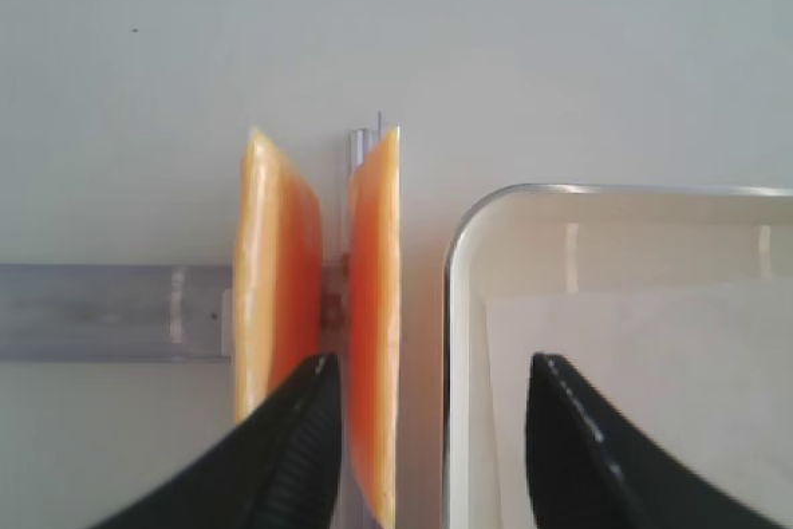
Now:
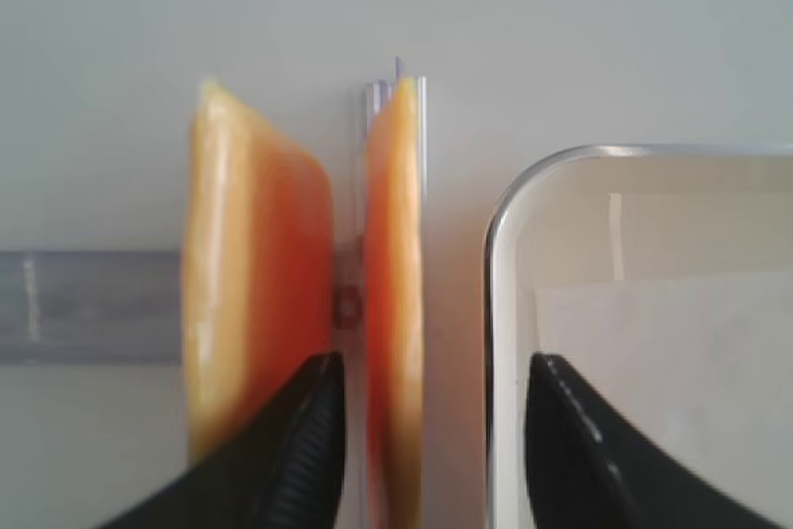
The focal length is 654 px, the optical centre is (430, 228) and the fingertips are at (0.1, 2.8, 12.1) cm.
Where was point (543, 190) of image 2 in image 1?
[493, 218]
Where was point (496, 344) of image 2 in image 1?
[452, 345]
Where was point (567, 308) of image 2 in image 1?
[512, 315]
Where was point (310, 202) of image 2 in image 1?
[309, 225]
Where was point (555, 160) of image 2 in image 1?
[504, 192]
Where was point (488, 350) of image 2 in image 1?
[446, 348]
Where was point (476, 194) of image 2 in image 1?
[436, 220]
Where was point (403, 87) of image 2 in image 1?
[390, 133]
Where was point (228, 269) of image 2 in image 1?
[264, 280]
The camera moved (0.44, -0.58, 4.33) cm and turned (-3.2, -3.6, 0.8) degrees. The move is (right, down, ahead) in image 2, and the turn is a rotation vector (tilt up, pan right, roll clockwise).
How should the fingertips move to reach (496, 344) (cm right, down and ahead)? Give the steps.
Same point in image 1: (452, 345)
Lens distortion: small
Corrected for the turn = (452, 345) rotated by (3.2, 3.6, -0.8) degrees = (494, 307)
Shift in y = 307 - 344 = -37 px
Pixels from centre = 307 - 228 = 79 px
Depth = (focal length × move down - pixels from centre × move ahead) / shift = (654 × (-0.58) - 79 × 4.33) / (-37) = (-379.32 - 342.07) / (-37) = -721.39 / (-37) = 19.5 cm
Right of the camera = (x - centre x) × depth / focal length = (496 - 430) × 19.5 / 654 = 2.0 cm
Down from the camera = (y - centre y) × depth / focal length = (344 - 228) × 19.5 / 654 = 3.5 cm
Offset = (right, down, depth) - fingertips = (2.0, 3.5, 19.5) - (0.1, 2.8, 12.1) = (1.9, 0.7, 7.4) cm
Would the fingertips close on that exact spot? no
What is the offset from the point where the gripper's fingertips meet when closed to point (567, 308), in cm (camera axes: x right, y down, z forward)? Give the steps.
Same point in image 1: (512, 315)
Lens distortion: small
Corrected for the turn = (512, 315) rotated by (3.2, 3.6, -0.8) degrees = (554, 277)
Shift in y = 277 - 308 = -31 px
Pixels from centre = 277 - 228 = 49 px
Depth = (focal length × move down - pixels from centre × move ahead) / shift = (654 × (-0.58) - 49 × 4.33) / (-31) = (-379.32 - 212.17) / (-31) = -591.49 / (-31) = 19.1 cm
Right of the camera = (x - centre x) × depth / focal length = (567 - 430) × 19.1 / 654 = 4.0 cm
Down from the camera = (y - centre y) × depth / focal length = (308 - 228) × 19.1 / 654 = 2.3 cm
Offset = (right, down, depth) - fingertips = (4.0, 2.3, 19.1) - (0.1, 2.8, 12.1) = (3.9, -0.5, 7.0) cm
Would the fingertips close on that exact spot? no
